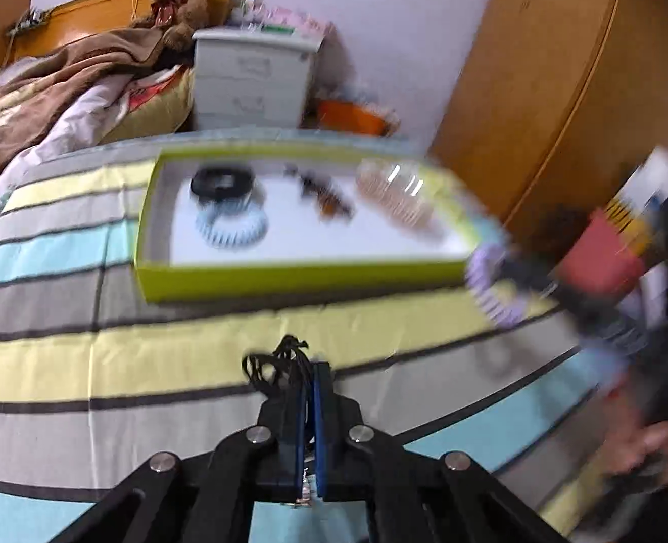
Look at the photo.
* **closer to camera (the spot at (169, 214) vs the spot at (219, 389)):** the spot at (219, 389)
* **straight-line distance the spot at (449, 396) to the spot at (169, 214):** 259mm
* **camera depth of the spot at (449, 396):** 192mm
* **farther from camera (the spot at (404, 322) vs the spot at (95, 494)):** the spot at (404, 322)
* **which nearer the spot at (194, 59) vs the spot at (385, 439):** the spot at (385, 439)
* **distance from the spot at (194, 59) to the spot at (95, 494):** 1101mm
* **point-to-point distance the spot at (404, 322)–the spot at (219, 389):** 138mm
